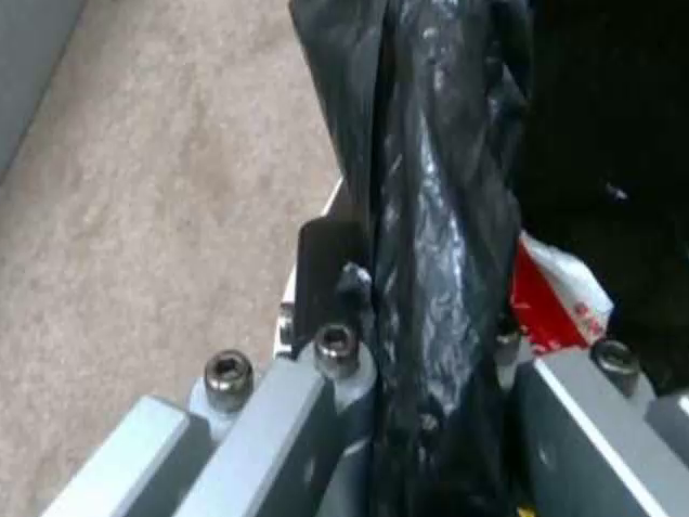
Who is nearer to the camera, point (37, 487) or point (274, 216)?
Should be point (37, 487).
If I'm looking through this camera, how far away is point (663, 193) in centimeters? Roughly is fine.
About 26cm from the camera.
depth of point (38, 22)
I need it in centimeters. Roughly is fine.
Somewhere near 53cm.
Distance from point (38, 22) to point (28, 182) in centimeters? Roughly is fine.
~13cm
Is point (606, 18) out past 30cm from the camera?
No.
